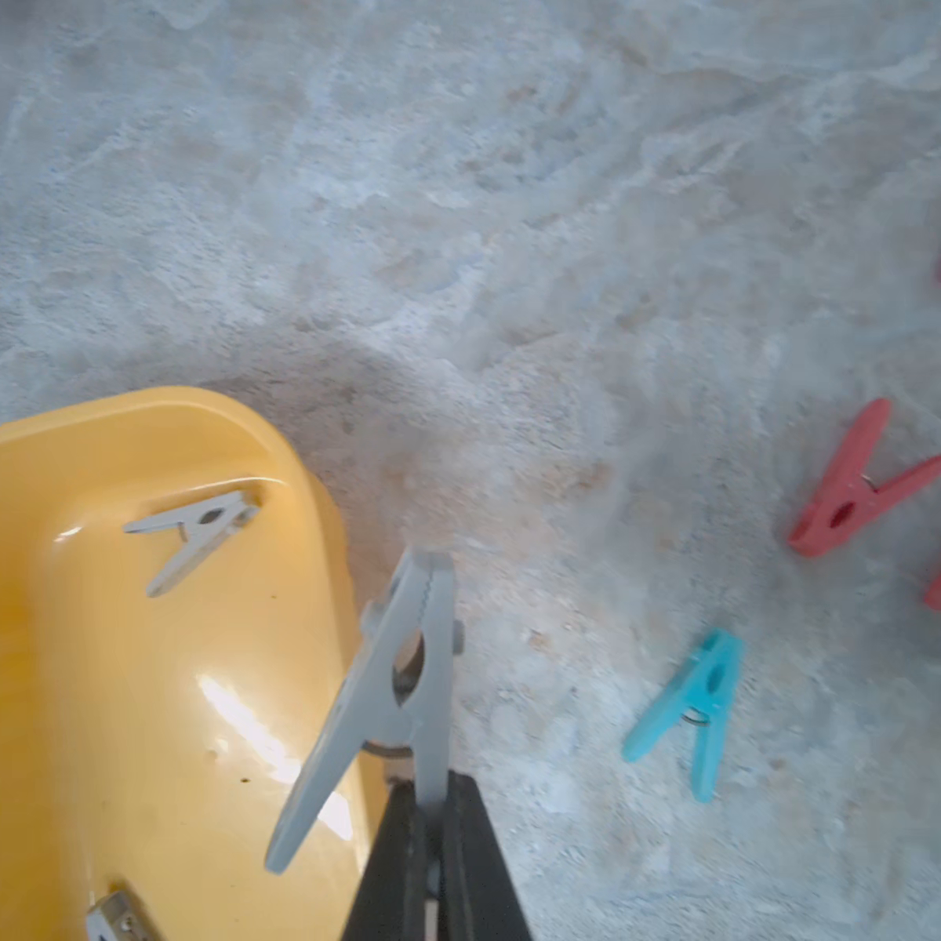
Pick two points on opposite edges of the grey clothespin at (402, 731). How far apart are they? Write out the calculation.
Real size: about 2.1 cm
Edges: (334, 703), (449, 750)
Apparent size = sqrt((449 - 334)^2 + (750 - 703)^2) = 124 px
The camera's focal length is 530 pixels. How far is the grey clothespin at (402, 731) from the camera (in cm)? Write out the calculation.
Distance = focal length * real size / apparent size = 530 * 2.1 / 124 = 9.0 cm
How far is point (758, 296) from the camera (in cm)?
20.1
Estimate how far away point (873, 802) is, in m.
0.185
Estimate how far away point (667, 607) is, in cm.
19.9
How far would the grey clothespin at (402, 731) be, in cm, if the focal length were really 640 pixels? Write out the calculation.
Distance = focal length * real size / apparent size = 640 * 2.1 / 124 = 10.8 cm
